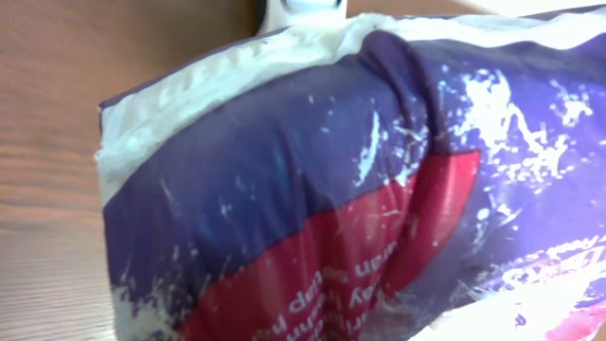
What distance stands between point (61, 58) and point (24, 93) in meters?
0.045

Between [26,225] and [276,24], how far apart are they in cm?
30.4

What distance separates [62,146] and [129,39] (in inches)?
4.94

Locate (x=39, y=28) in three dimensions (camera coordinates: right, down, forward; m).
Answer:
(-0.246, -0.131, 0.281)

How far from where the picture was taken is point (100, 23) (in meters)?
0.304

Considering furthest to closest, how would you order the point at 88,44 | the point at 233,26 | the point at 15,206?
the point at 233,26 > the point at 88,44 > the point at 15,206

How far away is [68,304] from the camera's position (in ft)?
0.905

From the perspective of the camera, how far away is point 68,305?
0.905 ft

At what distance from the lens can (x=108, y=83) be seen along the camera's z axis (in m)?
0.303

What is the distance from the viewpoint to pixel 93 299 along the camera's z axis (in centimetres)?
28.5

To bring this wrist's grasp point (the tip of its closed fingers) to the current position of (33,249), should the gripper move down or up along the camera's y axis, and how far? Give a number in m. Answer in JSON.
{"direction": "down", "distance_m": 0.035}

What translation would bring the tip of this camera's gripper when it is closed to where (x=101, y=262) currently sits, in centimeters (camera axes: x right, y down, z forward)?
(-19.3, 5.4, 19.5)

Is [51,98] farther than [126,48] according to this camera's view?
No

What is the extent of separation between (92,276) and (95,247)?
26 millimetres

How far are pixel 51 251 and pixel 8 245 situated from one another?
0.096 feet

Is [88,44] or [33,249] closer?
[33,249]

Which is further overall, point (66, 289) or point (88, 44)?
point (88, 44)

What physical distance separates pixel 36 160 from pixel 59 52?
103 millimetres

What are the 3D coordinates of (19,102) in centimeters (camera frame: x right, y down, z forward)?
(-25.4, -6.0, 27.0)

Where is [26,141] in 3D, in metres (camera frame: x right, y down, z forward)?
(-0.248, -0.026, 0.271)

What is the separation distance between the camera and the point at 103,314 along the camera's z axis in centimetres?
28.8

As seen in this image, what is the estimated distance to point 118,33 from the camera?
0.310 metres

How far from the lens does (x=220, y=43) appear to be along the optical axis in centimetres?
35.9

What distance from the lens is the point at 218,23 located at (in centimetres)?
36.0

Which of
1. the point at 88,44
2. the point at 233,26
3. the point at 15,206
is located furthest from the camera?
the point at 233,26

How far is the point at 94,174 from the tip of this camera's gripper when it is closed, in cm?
28.4
